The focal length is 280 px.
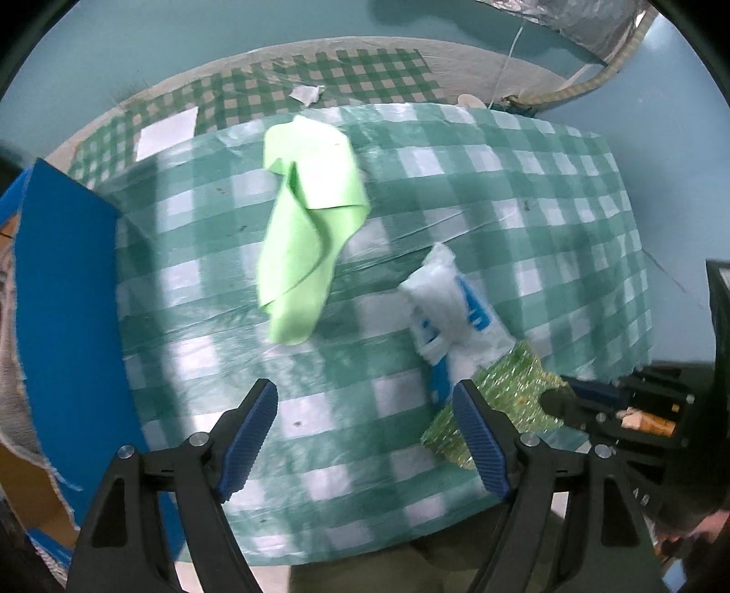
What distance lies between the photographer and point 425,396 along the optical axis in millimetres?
199

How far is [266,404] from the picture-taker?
0.103m

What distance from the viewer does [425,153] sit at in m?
0.210

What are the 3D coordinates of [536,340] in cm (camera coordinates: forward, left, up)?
(21.9, -15.8, -3.0)

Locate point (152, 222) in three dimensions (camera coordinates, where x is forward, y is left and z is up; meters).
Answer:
(0.172, 0.171, 0.069)

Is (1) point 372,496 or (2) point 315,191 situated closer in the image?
(2) point 315,191

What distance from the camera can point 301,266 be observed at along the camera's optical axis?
0.534 feet

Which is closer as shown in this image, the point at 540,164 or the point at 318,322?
the point at 318,322

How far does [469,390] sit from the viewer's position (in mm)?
103

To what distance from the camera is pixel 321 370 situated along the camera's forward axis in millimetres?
189

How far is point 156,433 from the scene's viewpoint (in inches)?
6.44

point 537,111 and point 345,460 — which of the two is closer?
point 345,460

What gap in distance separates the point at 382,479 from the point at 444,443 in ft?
0.213

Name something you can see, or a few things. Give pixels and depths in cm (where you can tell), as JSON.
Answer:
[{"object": "folded light-green cloth", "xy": [310, 228], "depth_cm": 15.3}, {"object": "blue cardboard box", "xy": [69, 319]}]

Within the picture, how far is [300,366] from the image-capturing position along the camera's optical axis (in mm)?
187

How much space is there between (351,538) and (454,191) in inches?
12.33

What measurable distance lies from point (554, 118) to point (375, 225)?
4.360 ft

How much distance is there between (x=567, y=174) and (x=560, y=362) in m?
0.220
